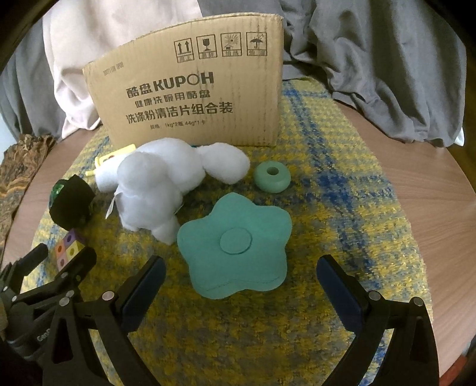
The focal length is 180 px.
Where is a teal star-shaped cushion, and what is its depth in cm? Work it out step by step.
Pixel: (232, 249)
Edge pixels: (181, 253), (290, 234)
Size in pixels = √((290 - 181)² + (253 - 234)²) = 111 px
True size ≈ 7.5 cm
Depth = focal length · true size / size in pixels = 180 · 7.5 / 111 = 12.2 cm
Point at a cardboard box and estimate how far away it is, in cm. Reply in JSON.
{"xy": [200, 81], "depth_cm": 14.3}
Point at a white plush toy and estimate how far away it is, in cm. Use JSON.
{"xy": [149, 180], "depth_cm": 11.4}
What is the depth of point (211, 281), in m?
0.105
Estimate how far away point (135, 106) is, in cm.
16.4
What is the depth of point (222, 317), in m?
0.106
